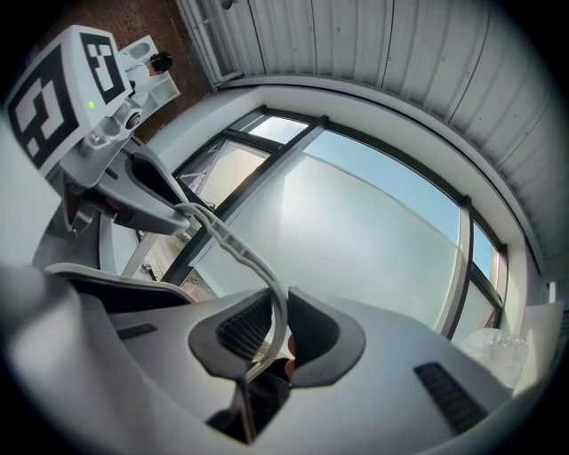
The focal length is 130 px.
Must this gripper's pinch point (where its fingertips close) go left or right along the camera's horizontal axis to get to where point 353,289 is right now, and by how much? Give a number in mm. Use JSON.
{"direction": "right", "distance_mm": 394}

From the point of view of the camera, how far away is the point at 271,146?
3.514ft

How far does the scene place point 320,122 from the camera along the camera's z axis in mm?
1112

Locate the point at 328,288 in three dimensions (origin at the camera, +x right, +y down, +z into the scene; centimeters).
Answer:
(24.7, 35.0, 67.3)

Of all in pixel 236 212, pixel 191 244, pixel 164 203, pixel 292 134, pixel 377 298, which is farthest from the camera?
pixel 292 134

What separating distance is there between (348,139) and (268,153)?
80.6cm

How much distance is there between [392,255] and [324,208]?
0.526m

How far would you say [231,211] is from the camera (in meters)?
0.868

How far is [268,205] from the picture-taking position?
0.929 metres

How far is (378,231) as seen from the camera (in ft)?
2.463

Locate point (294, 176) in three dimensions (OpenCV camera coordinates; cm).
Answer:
(8.9, -37.2, 100.4)

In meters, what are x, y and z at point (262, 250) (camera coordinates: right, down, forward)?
(-0.126, 0.158, 0.809)

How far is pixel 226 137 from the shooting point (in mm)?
1324

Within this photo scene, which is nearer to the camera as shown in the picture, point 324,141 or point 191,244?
point 191,244

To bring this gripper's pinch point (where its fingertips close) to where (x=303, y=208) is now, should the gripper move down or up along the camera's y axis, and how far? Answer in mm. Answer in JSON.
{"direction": "up", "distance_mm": 160}

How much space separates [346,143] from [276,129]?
2.738ft

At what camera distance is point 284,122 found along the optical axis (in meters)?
1.435

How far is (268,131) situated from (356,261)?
5.377ft

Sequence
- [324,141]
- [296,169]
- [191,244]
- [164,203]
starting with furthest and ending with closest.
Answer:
[324,141]
[296,169]
[191,244]
[164,203]

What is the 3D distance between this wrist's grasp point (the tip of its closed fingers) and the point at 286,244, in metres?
0.699

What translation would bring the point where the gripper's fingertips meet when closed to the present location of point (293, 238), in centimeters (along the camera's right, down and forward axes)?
(7.1, 3.4, 70.5)

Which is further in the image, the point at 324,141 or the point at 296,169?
the point at 324,141

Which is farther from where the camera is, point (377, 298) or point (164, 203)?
point (377, 298)

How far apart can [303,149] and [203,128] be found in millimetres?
1081

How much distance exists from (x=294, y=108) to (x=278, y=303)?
1868mm

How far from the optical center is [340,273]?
695mm

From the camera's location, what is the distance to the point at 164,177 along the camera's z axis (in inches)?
4.85
